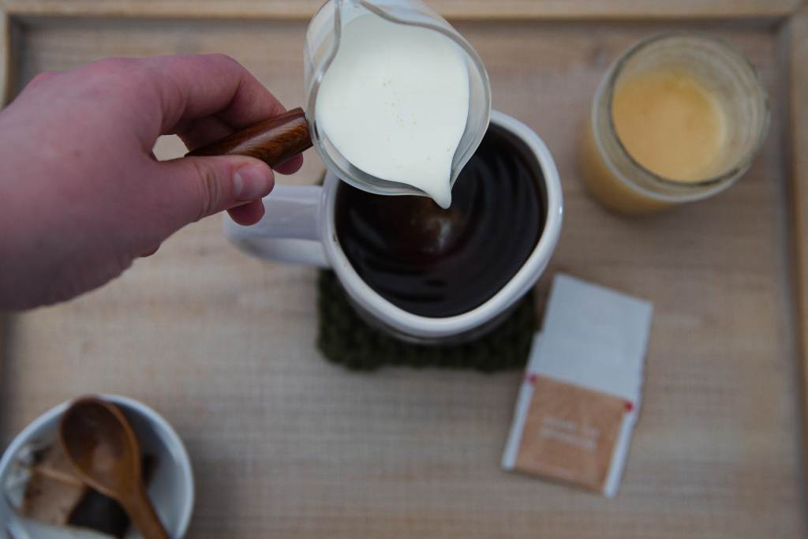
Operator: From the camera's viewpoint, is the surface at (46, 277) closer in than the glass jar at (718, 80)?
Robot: Yes.
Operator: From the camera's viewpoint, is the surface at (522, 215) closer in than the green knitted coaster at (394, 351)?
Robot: Yes.
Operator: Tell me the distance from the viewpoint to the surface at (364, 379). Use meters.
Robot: 0.393 meters.
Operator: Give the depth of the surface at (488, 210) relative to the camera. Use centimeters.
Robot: 33.2 centimeters.
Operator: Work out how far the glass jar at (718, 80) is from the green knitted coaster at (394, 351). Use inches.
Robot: 7.4 inches.
